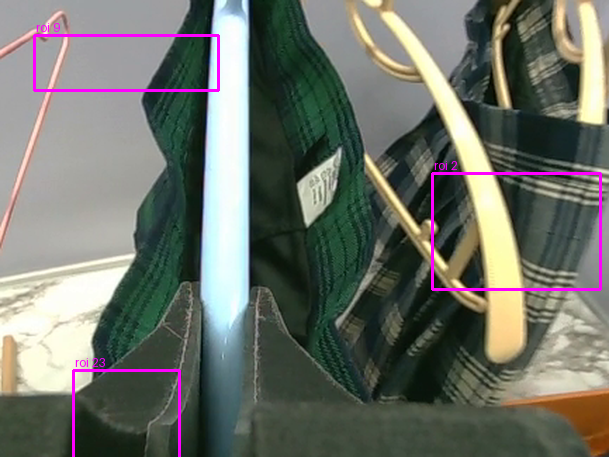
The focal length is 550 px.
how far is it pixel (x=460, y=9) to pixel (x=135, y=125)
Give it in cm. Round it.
47 cm
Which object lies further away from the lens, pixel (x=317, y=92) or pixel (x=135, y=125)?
pixel (x=135, y=125)
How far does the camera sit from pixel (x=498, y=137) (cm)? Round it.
40 cm
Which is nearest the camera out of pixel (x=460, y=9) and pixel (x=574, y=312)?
pixel (x=460, y=9)
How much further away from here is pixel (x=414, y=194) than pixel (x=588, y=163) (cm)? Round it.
35 cm
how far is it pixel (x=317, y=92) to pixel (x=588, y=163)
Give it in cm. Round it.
20 cm
